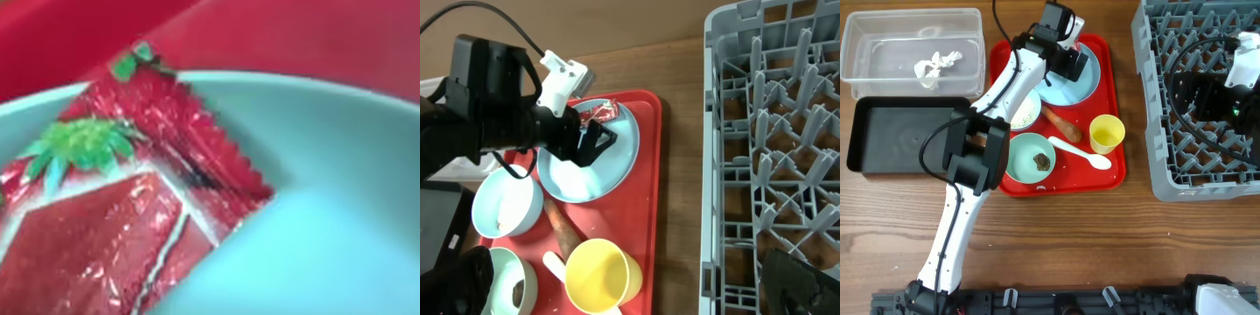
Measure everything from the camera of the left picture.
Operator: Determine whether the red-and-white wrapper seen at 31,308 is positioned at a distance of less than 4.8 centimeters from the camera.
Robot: No.
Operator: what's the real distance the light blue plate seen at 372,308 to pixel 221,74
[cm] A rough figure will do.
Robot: 5 centimeters.
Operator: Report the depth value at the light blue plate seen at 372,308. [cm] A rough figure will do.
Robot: 11 centimeters.
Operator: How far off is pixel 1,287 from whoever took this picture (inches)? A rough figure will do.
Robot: 3 inches.
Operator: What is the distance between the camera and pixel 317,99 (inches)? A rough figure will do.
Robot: 4 inches.
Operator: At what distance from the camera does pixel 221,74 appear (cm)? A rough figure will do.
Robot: 9 centimeters.
